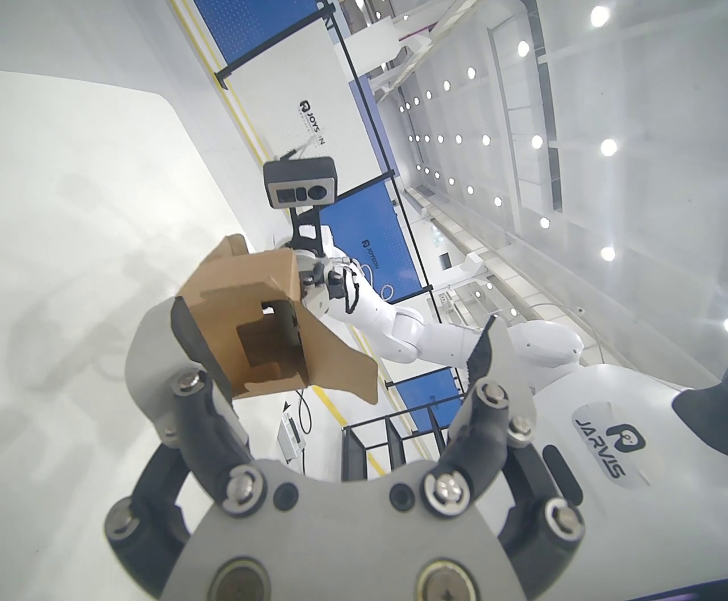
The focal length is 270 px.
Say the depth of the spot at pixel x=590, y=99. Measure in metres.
2.965 metres
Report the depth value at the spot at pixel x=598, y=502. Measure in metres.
0.250 metres
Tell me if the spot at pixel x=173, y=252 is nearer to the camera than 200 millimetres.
no
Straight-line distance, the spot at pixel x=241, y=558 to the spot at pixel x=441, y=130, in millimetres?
7199 millimetres
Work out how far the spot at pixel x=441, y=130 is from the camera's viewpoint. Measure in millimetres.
5770 millimetres
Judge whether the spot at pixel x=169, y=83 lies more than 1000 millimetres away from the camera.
yes
